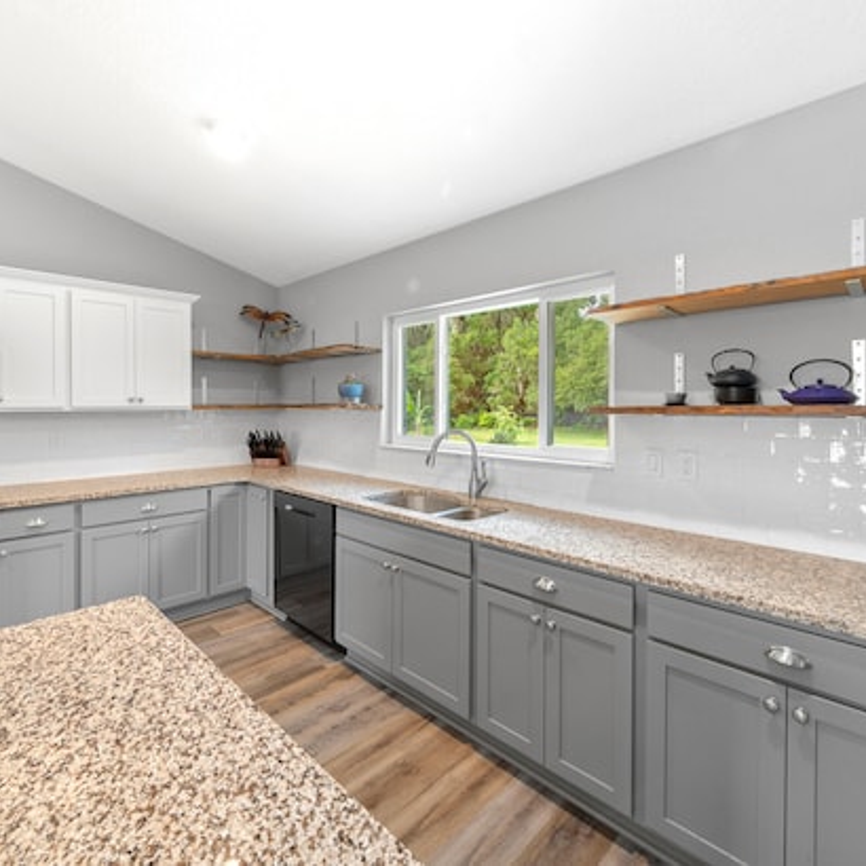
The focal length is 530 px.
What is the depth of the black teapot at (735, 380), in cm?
190.7
